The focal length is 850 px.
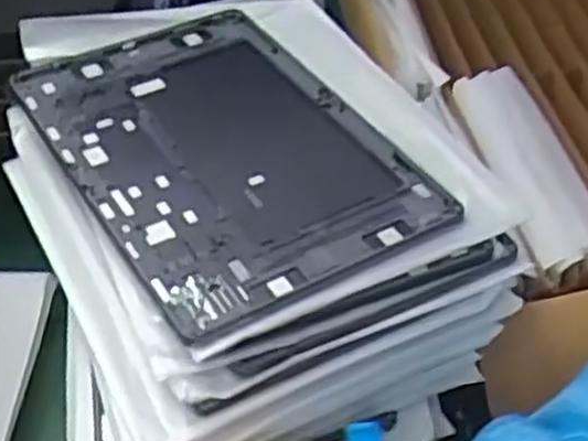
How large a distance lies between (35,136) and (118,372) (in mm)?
172

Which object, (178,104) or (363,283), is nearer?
(363,283)

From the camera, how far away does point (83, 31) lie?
1.875 feet

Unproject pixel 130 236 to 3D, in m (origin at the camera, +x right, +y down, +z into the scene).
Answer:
(-0.085, 0.008, 0.450)

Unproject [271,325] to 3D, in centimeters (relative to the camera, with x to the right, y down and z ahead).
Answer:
(-1.0, 5.0, 40.5)

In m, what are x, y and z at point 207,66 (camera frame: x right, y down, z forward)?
(-0.057, -0.102, 0.568)

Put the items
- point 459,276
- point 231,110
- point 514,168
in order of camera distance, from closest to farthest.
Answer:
point 459,276
point 231,110
point 514,168

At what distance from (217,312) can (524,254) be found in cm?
16.5

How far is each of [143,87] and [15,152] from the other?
10.1cm

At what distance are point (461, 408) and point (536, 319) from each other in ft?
0.251

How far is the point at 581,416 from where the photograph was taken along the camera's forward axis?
0.456m

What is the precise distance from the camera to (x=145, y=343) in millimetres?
411

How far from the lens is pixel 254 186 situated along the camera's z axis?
47.8 cm

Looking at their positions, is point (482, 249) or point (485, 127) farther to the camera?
point (485, 127)

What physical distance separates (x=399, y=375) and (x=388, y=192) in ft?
0.327

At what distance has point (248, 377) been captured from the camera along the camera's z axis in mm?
404

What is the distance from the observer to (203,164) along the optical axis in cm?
49.1

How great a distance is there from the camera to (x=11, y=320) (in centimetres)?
58.4

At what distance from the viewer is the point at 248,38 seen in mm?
581

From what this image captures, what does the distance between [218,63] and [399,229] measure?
0.632ft

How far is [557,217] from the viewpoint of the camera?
56.3 cm

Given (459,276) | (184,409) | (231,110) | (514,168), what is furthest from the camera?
(514,168)

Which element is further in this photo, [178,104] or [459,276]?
[178,104]
